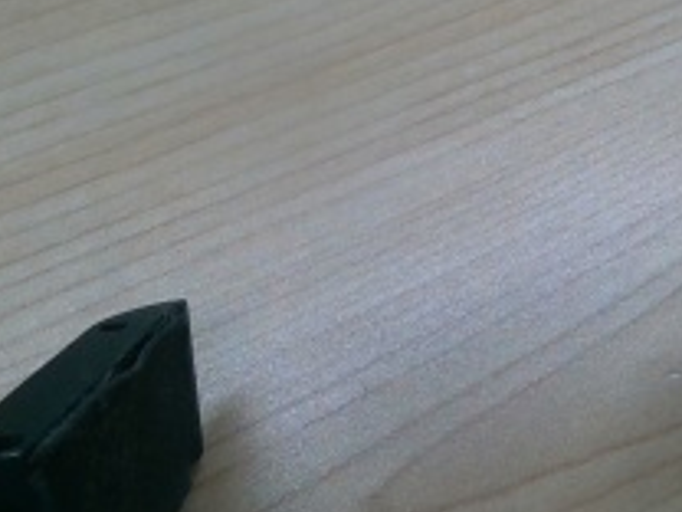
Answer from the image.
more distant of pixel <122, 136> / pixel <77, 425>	Pixel <122, 136>.
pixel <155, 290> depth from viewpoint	0.119 m.
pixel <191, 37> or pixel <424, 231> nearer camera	Pixel <424, 231>.
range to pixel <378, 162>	0.129 m.
